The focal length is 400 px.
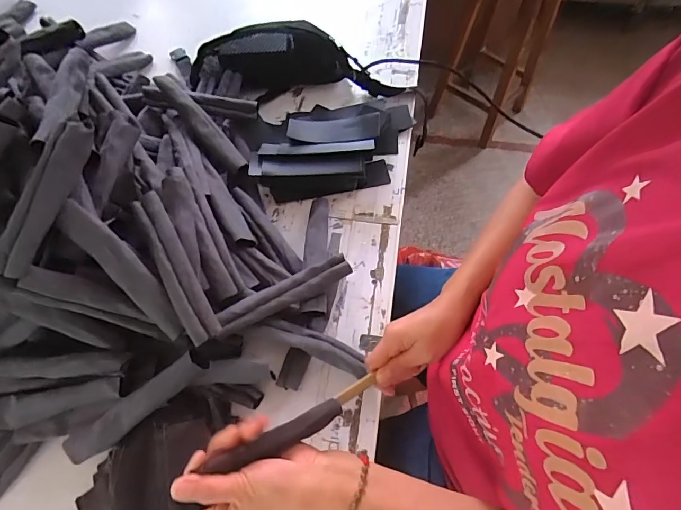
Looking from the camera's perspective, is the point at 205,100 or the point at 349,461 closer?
the point at 349,461

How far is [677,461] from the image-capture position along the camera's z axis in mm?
197

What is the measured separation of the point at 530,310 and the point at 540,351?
0.112 feet

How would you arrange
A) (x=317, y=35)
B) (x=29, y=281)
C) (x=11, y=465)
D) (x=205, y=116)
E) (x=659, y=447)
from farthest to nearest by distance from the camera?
1. (x=317, y=35)
2. (x=205, y=116)
3. (x=11, y=465)
4. (x=29, y=281)
5. (x=659, y=447)

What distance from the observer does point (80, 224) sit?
437mm

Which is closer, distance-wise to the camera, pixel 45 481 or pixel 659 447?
pixel 659 447

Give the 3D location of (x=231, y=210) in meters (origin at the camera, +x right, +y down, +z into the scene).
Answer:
(-0.154, -0.063, 0.565)

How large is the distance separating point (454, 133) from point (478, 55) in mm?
296

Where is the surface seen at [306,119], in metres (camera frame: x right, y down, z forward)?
(-0.057, -0.231, 0.680)

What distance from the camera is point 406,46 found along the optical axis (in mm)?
796

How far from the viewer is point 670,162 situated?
245mm

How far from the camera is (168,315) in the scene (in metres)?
0.461

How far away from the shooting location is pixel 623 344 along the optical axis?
0.231 metres

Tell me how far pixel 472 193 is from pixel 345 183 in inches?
40.73

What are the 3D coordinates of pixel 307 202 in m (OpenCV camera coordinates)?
(-0.052, -0.085, 0.640)

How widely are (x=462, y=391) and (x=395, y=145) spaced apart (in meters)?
0.440

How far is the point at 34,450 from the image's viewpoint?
483mm

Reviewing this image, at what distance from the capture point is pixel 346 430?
490mm

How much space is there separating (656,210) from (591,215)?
0.047 m

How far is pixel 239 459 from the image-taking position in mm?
350

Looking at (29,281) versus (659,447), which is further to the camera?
(29,281)

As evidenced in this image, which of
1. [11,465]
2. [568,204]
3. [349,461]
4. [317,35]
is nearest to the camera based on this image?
[568,204]

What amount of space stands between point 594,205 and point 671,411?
14.7 cm
